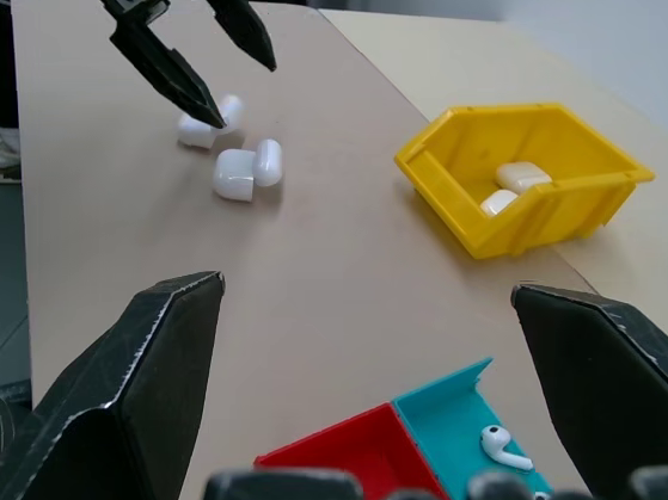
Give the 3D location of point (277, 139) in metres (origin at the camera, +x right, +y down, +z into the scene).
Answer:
(-0.051, -0.101, 0.431)

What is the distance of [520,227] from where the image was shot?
33.9 cm

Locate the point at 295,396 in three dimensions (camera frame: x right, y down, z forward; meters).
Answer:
(-0.020, 0.078, 0.247)

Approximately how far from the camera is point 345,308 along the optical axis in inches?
11.84

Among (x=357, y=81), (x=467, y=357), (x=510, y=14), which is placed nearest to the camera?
(x=467, y=357)

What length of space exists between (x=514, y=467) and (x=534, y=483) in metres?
0.012

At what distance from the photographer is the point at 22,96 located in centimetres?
40.3

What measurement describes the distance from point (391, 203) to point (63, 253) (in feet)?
0.788

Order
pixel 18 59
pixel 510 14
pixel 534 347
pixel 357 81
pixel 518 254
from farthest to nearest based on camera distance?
pixel 510 14, pixel 357 81, pixel 18 59, pixel 518 254, pixel 534 347

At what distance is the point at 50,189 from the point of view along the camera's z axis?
327 mm

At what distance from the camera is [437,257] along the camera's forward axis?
35.1cm

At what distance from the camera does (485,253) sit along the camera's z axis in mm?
340

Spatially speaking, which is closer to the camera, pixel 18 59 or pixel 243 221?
pixel 243 221

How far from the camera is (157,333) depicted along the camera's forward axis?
6.6cm

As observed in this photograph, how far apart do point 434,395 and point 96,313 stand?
19.3 cm

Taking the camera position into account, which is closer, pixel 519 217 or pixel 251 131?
pixel 519 217

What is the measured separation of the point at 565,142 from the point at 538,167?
33 mm

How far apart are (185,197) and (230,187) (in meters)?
0.036

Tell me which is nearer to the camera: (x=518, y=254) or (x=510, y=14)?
(x=518, y=254)

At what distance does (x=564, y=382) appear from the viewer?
0.081 m

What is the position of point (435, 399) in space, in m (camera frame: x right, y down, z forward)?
(0.055, 0.080, 0.249)

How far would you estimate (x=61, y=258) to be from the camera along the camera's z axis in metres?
0.287

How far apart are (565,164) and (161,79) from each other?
346 mm
